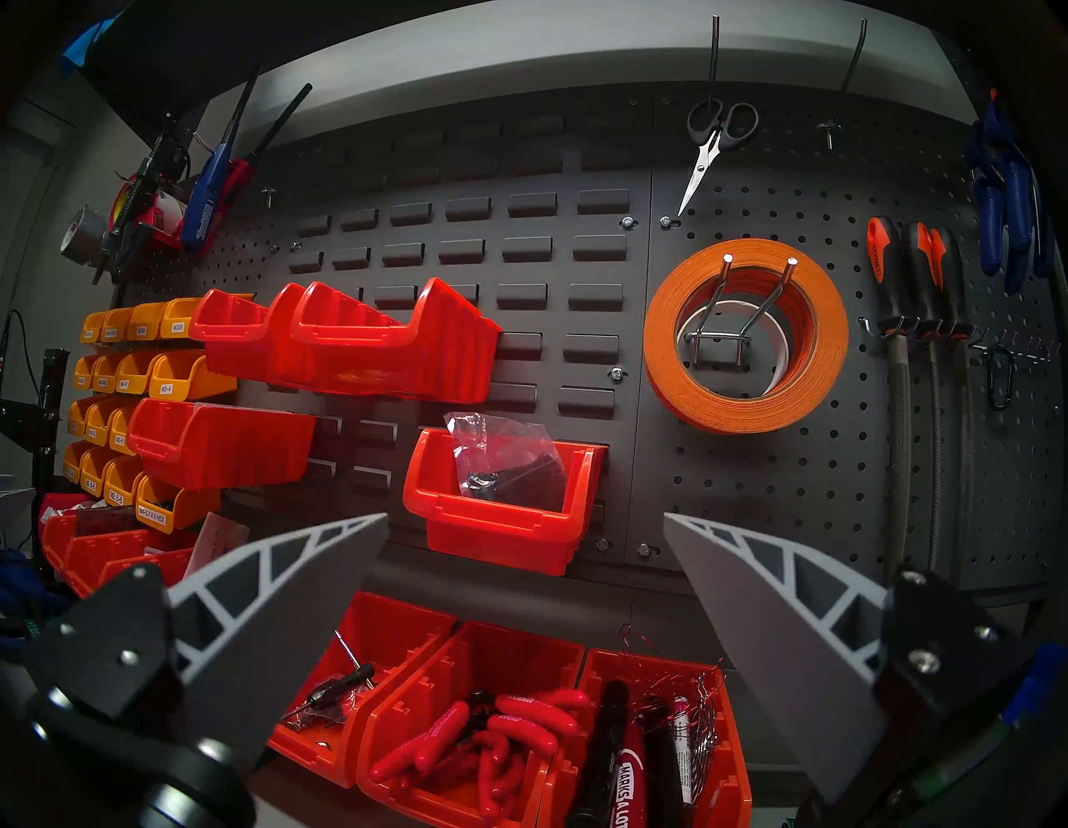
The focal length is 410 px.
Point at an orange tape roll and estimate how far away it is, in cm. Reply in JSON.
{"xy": [814, 309], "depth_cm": 21.3}
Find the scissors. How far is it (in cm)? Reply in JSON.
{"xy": [714, 139], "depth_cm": 31.6}
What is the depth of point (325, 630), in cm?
8.0
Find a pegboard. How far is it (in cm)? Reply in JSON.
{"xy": [565, 162], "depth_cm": 40.8}
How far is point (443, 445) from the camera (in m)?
0.25
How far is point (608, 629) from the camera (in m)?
0.35
